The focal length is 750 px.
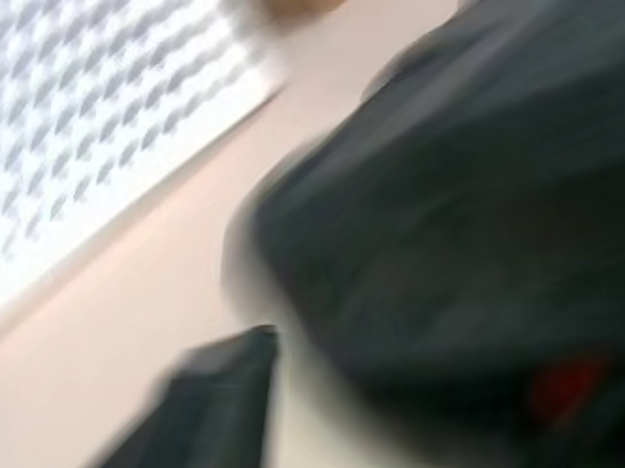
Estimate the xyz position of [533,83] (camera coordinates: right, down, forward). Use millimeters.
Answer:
(26, -17, 86)

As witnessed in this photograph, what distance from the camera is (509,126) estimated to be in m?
0.085

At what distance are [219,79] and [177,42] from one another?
2.6cm

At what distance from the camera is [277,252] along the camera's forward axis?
115 millimetres

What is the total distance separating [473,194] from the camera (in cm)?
8.9

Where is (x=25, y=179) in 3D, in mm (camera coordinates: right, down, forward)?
(-124, -23, 349)

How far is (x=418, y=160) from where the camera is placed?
0.094 metres

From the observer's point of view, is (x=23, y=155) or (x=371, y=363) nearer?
(x=371, y=363)

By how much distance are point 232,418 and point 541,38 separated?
0.059 meters

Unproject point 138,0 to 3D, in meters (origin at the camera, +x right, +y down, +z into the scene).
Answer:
(-0.078, -0.107, 0.369)

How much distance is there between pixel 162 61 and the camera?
0.378 m

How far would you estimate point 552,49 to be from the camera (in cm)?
8.9

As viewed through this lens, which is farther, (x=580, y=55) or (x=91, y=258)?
(x=91, y=258)

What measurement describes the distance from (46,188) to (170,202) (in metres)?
0.053

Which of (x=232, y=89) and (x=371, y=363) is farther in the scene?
(x=232, y=89)

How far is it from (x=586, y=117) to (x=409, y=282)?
0.032 metres

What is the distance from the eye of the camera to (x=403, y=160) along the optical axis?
0.313 feet

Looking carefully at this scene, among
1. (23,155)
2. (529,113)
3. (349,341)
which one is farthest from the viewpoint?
(23,155)

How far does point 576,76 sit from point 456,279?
0.095 ft

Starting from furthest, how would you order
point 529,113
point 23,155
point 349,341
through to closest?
point 23,155 → point 349,341 → point 529,113

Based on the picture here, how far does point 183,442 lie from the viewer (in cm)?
7.4

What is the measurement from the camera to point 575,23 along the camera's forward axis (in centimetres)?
9.1
